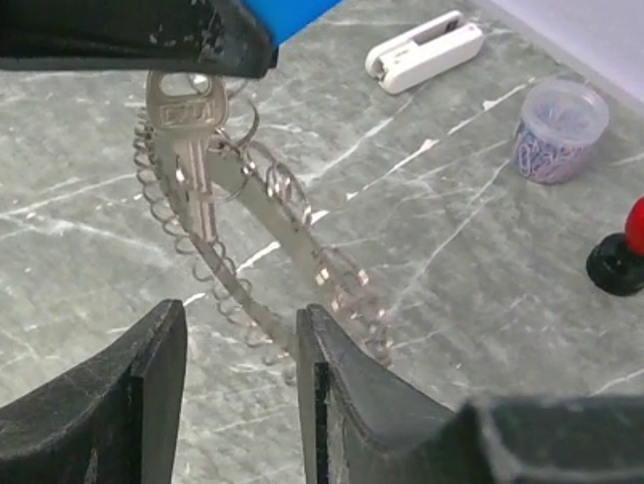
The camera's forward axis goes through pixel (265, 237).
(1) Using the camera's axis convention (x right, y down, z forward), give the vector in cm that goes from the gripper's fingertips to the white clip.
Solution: [14.6, -17.7, 38.5]
